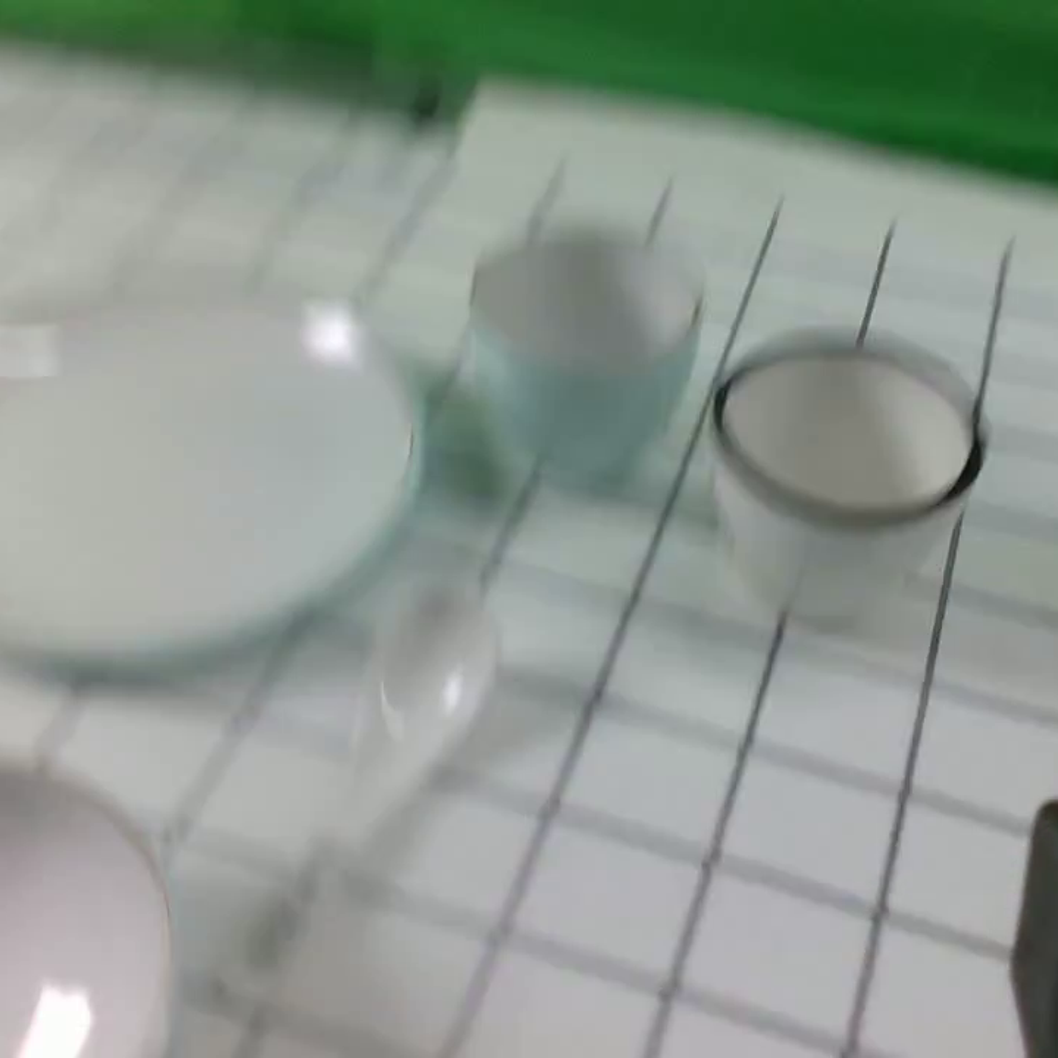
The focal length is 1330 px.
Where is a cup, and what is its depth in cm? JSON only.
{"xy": [584, 299], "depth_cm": 42.5}
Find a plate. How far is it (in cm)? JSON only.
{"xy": [132, 475], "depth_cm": 44.2}
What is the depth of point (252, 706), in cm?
39.5
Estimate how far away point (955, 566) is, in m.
0.444
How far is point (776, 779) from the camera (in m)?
0.390
